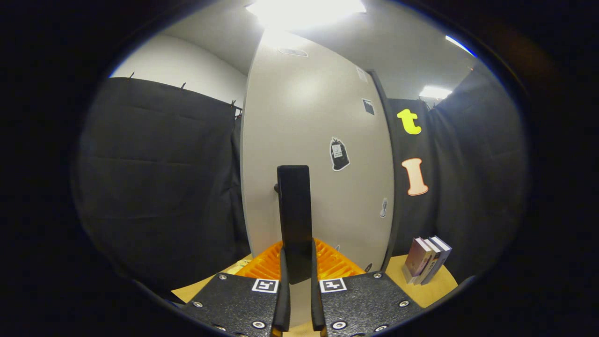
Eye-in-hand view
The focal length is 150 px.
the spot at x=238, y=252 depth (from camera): 37 inches
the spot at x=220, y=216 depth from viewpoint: 37 inches
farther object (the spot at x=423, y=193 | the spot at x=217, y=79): the spot at x=217, y=79
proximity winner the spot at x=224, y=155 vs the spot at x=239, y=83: the spot at x=224, y=155
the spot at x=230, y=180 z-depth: 42 inches
